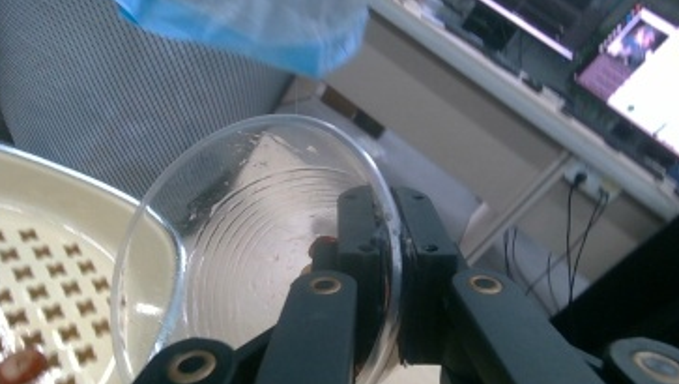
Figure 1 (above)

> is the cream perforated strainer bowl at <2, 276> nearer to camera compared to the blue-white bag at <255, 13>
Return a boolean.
true
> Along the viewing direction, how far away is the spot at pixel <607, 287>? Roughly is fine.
1.3 m
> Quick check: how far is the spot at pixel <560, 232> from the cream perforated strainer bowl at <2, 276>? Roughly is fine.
1.6 m
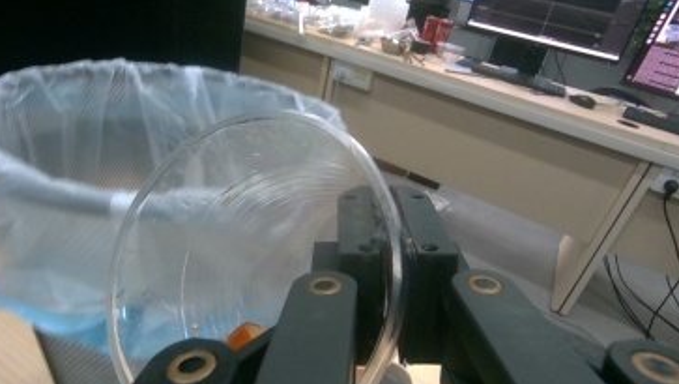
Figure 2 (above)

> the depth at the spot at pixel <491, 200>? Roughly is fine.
1.5 m
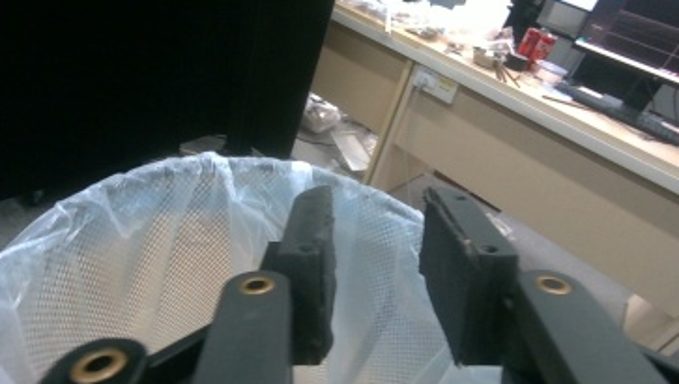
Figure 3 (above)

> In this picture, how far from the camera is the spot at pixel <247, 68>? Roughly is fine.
1.2 m
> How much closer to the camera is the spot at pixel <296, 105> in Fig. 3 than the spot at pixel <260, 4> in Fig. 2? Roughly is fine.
0.3 m
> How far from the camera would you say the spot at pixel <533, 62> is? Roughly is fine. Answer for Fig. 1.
1.7 m
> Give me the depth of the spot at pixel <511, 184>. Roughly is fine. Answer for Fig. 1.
1.5 m
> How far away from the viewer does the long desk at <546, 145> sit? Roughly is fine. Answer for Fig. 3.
1.3 m
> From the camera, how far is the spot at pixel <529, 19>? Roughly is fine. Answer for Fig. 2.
1.6 m
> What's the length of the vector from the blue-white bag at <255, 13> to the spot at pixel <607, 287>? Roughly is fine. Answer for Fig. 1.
1.4 m
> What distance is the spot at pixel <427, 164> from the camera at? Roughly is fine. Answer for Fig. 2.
1.6 m
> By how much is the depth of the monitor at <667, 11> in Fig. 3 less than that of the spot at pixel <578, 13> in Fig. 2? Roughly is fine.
0.2 m
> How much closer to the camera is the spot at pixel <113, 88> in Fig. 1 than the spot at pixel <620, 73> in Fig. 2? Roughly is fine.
1.3 m
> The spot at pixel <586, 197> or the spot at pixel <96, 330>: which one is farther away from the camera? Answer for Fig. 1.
the spot at pixel <586, 197>
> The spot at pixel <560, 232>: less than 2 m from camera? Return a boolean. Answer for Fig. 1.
true
